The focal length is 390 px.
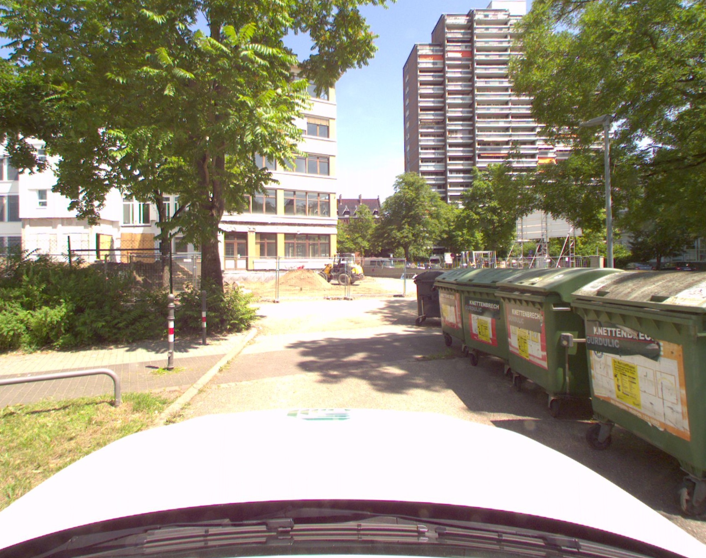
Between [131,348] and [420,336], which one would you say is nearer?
[131,348]

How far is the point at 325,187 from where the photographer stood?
39.7 m

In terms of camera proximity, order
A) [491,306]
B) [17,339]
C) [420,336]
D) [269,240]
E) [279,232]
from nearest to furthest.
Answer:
[491,306] → [17,339] → [420,336] → [279,232] → [269,240]

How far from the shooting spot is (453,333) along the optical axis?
7218 mm

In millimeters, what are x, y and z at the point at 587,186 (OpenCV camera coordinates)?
(8030, -3202, 14512)

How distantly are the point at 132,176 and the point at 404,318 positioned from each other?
26.8ft

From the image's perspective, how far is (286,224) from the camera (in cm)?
3771

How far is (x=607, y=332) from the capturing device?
3277 millimetres

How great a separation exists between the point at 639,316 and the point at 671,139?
1275cm

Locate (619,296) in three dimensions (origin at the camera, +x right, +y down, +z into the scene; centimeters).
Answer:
(192, 12, 313)

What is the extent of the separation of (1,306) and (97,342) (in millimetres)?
1731

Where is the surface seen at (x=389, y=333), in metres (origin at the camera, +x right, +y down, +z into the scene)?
(0.78, 1.22, 9.22)

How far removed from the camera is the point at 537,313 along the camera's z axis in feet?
13.9

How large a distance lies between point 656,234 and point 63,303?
169 ft

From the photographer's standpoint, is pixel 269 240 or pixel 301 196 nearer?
pixel 269 240

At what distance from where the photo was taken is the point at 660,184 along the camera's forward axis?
17.6 metres

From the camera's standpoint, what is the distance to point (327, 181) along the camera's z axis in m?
39.9

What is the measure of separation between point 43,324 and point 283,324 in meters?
5.40

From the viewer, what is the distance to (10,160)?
7143 mm

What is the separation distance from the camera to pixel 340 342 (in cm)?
797

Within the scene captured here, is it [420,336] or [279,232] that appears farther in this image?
[279,232]

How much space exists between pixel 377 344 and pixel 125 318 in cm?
507

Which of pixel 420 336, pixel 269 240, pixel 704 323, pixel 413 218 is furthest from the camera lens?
pixel 413 218
